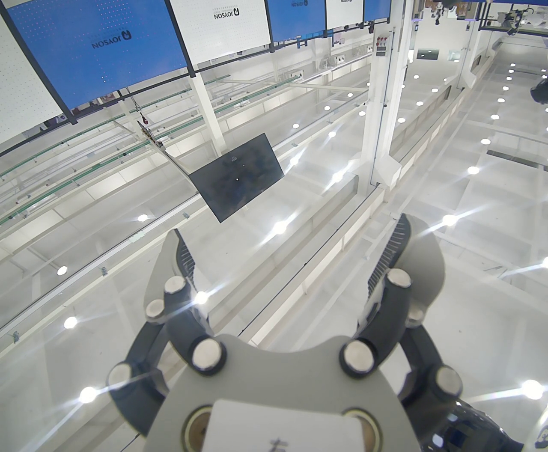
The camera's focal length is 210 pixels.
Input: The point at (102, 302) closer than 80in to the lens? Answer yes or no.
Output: no
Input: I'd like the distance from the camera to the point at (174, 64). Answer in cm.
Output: 232.7cm
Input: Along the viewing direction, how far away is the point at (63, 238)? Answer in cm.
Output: 513.8cm
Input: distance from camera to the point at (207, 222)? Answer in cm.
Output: 636.4cm
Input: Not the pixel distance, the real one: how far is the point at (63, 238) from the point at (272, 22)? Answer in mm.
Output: 7103mm
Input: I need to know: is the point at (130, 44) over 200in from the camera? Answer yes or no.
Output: no
